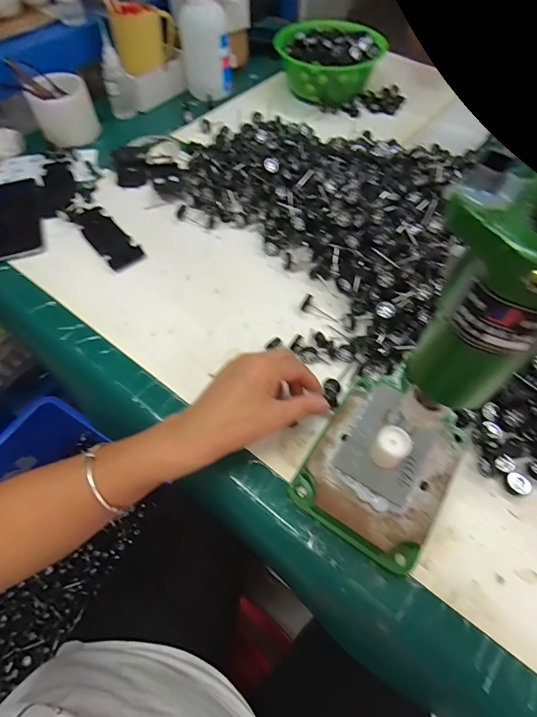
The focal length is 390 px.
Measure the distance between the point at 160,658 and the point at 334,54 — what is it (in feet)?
2.924

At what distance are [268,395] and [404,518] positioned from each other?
5.77 inches

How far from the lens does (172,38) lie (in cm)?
69.4

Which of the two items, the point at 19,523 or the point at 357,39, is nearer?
the point at 19,523

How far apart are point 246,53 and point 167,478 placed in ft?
2.763

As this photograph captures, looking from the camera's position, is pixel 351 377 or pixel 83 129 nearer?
pixel 351 377

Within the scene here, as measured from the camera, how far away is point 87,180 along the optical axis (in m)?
0.595

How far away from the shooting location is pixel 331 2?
42.29 inches

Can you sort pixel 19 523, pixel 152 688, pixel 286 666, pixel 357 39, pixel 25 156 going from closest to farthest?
1. pixel 19 523
2. pixel 152 688
3. pixel 286 666
4. pixel 25 156
5. pixel 357 39

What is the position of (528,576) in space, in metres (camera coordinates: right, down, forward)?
(0.213, 0.178, 0.319)

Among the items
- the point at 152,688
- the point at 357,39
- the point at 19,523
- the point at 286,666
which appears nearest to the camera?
the point at 19,523

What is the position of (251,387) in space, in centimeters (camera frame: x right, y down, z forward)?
(-1.4, 2.4, 32.2)

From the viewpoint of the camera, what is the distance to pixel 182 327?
1.466 ft

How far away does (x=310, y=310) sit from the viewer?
46.8 centimetres

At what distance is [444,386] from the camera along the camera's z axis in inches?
8.06

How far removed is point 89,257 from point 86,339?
131 millimetres

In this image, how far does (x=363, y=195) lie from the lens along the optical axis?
0.464 m

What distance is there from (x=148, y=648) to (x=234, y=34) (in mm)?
972

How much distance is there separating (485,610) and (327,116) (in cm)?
75.6

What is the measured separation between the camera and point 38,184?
0.584m

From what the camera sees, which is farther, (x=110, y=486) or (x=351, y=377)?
(x=351, y=377)

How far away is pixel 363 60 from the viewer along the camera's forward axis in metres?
0.673

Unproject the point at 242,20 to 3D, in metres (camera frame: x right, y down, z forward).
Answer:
(-0.048, -0.631, 0.729)
